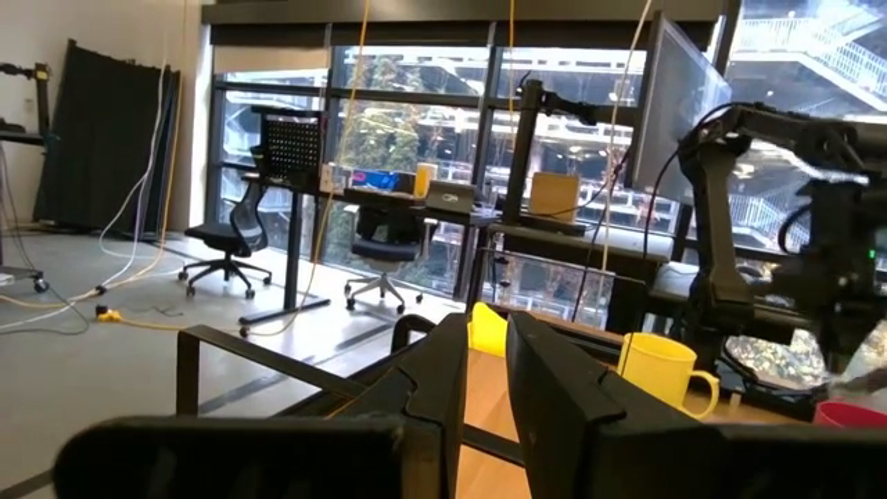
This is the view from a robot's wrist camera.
How far is the fingertip position from the red cup at pixel [841, 415]? [inches] Number only.

16.1

